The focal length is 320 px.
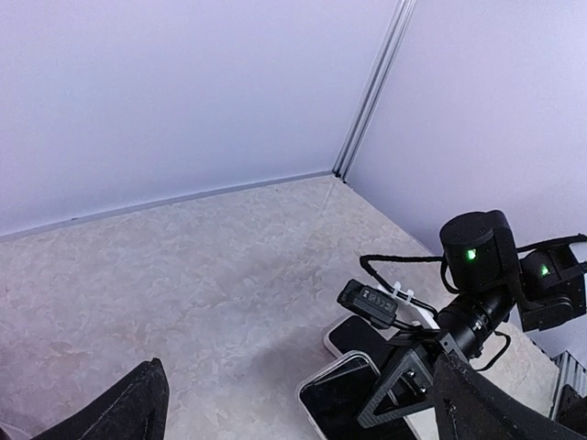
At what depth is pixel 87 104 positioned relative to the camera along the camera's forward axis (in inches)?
14.45

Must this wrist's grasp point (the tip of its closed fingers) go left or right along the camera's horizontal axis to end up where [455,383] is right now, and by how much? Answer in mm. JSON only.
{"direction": "right", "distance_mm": 46}

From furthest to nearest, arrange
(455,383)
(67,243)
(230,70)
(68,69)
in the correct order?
1. (230,70)
2. (67,243)
3. (68,69)
4. (455,383)

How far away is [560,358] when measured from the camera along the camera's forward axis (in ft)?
1.628

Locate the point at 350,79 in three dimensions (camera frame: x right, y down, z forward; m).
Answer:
(0.129, -0.322, 0.685)

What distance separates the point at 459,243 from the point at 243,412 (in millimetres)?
269

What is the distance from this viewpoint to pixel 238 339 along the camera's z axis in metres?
0.365

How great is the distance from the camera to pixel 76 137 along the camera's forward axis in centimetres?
38.2

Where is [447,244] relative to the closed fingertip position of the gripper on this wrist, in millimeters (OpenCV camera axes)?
(138, -29, 180)

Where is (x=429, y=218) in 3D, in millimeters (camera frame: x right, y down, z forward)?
(319, -4, 720)

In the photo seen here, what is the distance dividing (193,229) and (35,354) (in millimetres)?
305

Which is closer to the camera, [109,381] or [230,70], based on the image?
[109,381]

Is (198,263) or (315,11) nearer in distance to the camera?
(198,263)

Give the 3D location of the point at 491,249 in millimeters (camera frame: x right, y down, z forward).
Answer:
(177, 26, 254)

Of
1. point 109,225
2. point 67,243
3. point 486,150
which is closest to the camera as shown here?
point 67,243

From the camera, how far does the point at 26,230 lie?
38.7cm

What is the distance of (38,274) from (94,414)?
394 mm

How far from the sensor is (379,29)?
2.088 feet

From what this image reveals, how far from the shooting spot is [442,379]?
89 millimetres

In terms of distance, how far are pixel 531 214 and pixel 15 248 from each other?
2.964 feet

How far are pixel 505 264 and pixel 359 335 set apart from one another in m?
0.216

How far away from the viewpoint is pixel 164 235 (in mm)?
466

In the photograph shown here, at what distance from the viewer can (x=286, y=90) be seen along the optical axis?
23.34 inches

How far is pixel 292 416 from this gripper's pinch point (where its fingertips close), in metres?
0.262

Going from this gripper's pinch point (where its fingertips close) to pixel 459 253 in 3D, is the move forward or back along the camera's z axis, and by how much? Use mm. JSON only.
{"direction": "forward", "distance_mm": 169}

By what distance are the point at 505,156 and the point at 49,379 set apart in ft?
2.661

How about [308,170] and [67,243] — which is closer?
[67,243]
